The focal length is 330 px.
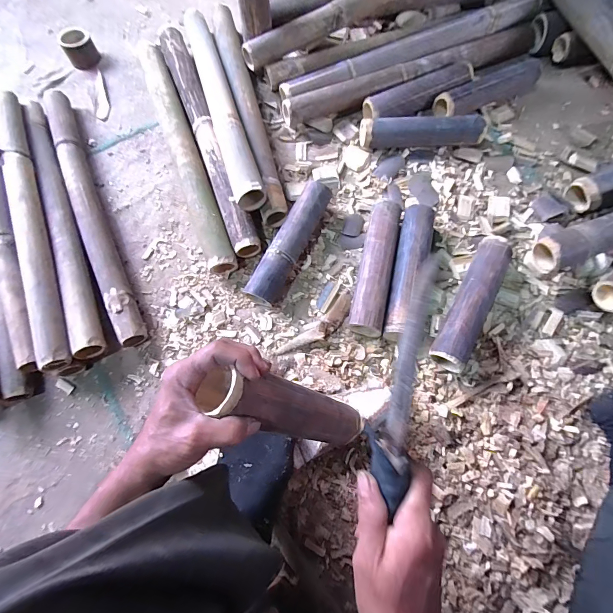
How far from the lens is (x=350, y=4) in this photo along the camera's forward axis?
2.475 ft

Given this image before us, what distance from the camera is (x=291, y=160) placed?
741 mm

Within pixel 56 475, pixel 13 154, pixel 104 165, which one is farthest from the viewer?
pixel 104 165

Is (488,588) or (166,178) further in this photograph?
(166,178)

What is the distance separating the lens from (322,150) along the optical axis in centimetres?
75.3

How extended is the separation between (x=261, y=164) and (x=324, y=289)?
28.1 centimetres

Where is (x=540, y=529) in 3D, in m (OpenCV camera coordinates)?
(0.347, 0.330, 0.490)

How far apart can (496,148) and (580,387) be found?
0.525 metres

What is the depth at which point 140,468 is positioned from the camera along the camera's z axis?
28.9 centimetres

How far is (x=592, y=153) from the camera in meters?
0.738

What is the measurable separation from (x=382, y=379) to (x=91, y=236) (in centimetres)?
61.4

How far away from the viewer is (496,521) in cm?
51.4

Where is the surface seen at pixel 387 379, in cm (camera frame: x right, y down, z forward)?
(14.2, 12.8, 58.3)

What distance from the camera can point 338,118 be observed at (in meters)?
0.775

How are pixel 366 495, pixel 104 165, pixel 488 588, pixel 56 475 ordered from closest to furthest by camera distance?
pixel 366 495
pixel 488 588
pixel 56 475
pixel 104 165

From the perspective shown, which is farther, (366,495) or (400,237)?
(400,237)

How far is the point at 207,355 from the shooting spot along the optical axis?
0.307 meters

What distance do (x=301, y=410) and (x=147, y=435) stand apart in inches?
6.27

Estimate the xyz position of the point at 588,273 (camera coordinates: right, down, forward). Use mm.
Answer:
(532, -62, 624)

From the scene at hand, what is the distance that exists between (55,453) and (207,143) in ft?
2.124

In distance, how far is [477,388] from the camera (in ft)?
1.886

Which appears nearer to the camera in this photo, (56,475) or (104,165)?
(56,475)

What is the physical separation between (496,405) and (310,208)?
0.481 meters
